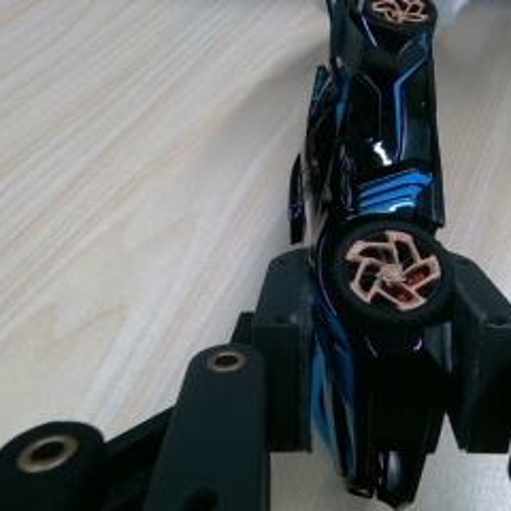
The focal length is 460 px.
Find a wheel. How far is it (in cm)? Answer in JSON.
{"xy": [388, 282], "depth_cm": 7.8}
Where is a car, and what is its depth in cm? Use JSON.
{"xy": [367, 184], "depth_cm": 8.6}
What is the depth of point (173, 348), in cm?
14.2
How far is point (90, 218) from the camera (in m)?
0.171
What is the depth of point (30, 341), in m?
0.143
